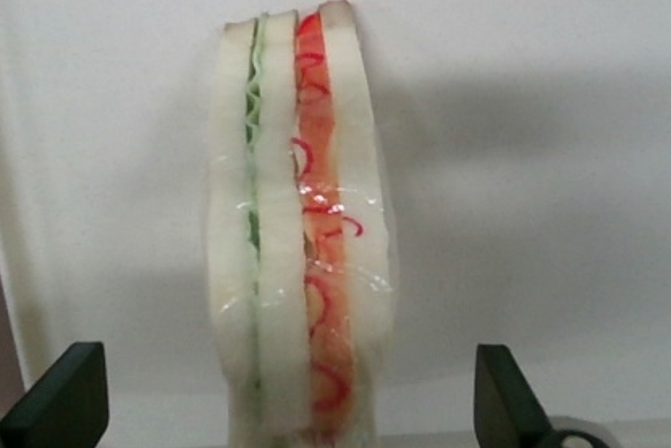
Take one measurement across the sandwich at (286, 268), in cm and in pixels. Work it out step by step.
Physical span: about 4.7 cm
Edge pixels: (208, 272), (394, 264)
Span in pixels = sqrt((394 - 208)^2 + (272 - 264)^2) = 186 px
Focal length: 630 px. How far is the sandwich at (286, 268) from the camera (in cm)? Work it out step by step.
Distance = focal length * physical span / span in pixels = 630 * 4.7 / 186 = 15.9 cm
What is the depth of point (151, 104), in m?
0.232
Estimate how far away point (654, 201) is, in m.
0.240
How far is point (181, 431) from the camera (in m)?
0.265
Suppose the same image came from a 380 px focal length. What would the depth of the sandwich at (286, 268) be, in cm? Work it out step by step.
Distance = focal length * physical span / span in pixels = 380 * 4.7 / 186 = 9.6 cm
